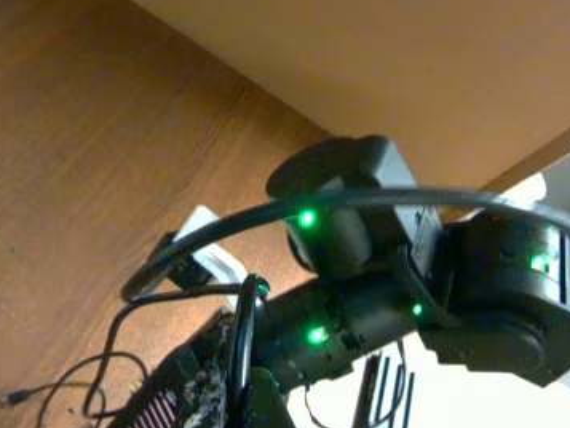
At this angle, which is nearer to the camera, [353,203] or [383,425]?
[353,203]

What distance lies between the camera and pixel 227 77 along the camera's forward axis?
0.852 metres

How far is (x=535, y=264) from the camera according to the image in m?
0.259

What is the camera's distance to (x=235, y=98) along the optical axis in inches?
32.82

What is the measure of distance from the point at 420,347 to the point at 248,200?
0.314 metres

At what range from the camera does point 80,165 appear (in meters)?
0.620

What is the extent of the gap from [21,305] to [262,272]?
11.47 inches

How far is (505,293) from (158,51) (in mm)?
693

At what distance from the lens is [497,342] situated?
0.254m

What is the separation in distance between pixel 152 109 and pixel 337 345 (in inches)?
20.87

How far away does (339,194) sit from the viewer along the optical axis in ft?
0.815

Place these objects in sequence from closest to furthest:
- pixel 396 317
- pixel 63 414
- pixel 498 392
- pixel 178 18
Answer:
pixel 396 317 → pixel 63 414 → pixel 498 392 → pixel 178 18

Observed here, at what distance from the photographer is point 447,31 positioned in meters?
0.712

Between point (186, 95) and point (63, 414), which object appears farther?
point (186, 95)

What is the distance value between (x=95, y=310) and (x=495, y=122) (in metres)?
0.610

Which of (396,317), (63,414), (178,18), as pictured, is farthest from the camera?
(178,18)

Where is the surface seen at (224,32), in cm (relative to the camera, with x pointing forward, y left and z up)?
(82.9, 9.9, 29.2)

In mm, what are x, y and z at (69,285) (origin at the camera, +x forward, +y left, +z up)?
(534, 229, -75)

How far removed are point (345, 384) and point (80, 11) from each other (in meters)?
0.655

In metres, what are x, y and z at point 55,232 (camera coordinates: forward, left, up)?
(0.556, 0.255, -0.020)

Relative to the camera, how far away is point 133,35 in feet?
2.604

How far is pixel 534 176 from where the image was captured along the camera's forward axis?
814 millimetres
